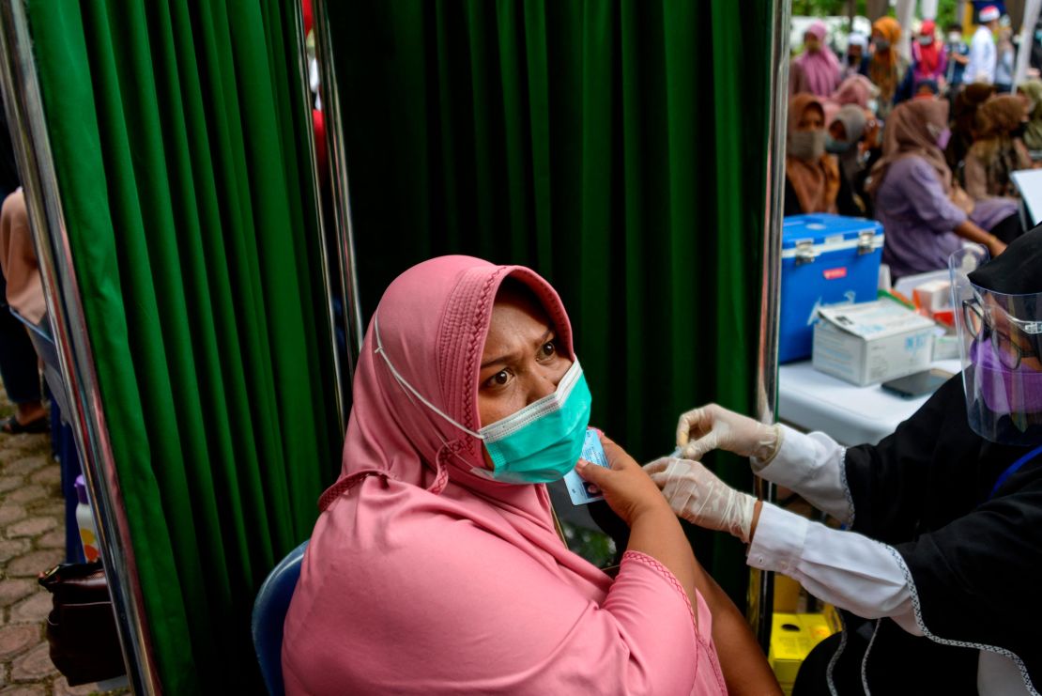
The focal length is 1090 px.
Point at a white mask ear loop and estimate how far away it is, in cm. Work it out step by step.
Pixel: (410, 387)
Edges: (373, 315), (482, 440)
Size in the image = sqrt((482 - 373)**2 + (440 - 315)**2) = 166 px
Actual size ~ 18.0 cm
Distance = focal length * actual size / size in the image = 1090 * 18.0 / 166 = 118.2 cm
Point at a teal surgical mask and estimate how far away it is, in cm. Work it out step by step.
Pixel: (528, 430)
Edges: (377, 351), (581, 445)
Size in the image = sqrt((581 - 377)**2 + (445 - 351)**2) = 225 px
Actual size ~ 24.3 cm
Distance = focal length * actual size / size in the image = 1090 * 24.3 / 225 = 117.7 cm
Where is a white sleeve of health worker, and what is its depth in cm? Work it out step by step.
Pixel: (833, 565)
Edges: (758, 526), (920, 630)
Size in the image = sqrt((920 - 758)**2 + (630 - 526)**2) = 193 px
Actual size ~ 22.8 cm
Distance = focal length * actual size / size in the image = 1090 * 22.8 / 193 = 128.8 cm
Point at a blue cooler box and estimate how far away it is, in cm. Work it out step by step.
Pixel: (823, 273)
Edges: (778, 361), (853, 218)
Size in the image = sqrt((853 - 778)**2 + (361 - 218)**2) = 161 px
Actual size ~ 30.2 cm
Distance = focal length * actual size / size in the image = 1090 * 30.2 / 161 = 204.5 cm
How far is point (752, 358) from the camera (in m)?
1.573
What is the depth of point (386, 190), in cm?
179.1
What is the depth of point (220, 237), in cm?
126.5
